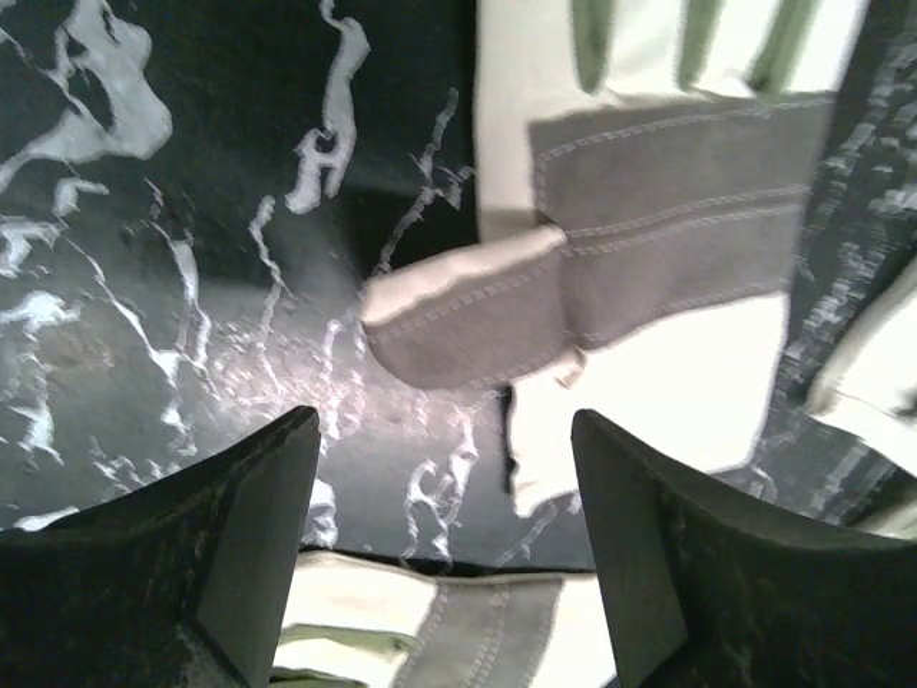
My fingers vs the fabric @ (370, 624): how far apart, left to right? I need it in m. 0.03m to the left, approximately.
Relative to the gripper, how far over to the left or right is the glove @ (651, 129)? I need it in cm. Estimate: 6cm to the right.
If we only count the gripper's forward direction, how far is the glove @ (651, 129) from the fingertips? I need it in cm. About 8cm, forward only.
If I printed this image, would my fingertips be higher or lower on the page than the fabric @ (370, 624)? The fingertips are higher in the image.
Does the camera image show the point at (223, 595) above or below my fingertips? In the camera image, the point at (223, 595) is below the fingertips.
